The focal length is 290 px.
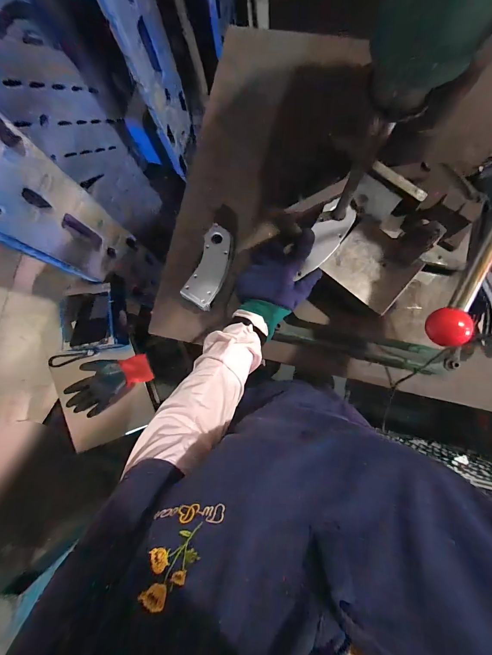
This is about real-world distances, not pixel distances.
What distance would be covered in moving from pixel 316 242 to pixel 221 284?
219 mm

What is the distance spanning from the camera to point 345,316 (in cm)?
58.6

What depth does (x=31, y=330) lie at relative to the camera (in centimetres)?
73.4

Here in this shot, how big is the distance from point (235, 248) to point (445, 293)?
418 mm

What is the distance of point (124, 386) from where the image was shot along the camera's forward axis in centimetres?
71.5

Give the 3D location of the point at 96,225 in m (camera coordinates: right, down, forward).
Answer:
(-0.319, -0.219, 0.622)

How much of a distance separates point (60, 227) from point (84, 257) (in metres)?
0.098

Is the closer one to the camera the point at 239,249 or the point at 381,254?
the point at 381,254

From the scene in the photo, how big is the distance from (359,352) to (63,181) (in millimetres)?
636

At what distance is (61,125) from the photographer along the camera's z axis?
59.9 cm

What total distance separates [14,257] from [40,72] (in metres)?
0.358

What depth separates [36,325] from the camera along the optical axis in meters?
0.746

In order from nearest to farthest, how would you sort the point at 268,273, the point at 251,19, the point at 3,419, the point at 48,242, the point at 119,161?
the point at 268,273 → the point at 48,242 → the point at 3,419 → the point at 119,161 → the point at 251,19

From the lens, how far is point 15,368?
713mm

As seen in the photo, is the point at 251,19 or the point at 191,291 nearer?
the point at 191,291

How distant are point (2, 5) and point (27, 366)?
68.7cm

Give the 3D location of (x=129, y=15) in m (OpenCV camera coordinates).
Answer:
(-0.216, -0.580, 0.540)

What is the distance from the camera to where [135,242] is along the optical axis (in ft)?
2.423

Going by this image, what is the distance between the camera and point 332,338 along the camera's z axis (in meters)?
0.601

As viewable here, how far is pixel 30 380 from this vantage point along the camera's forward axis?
76.1cm

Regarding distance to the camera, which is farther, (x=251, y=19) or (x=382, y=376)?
(x=251, y=19)

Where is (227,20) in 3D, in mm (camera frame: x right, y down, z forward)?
(-55, -905, 856)

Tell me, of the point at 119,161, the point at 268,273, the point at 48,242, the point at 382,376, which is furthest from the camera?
the point at 119,161
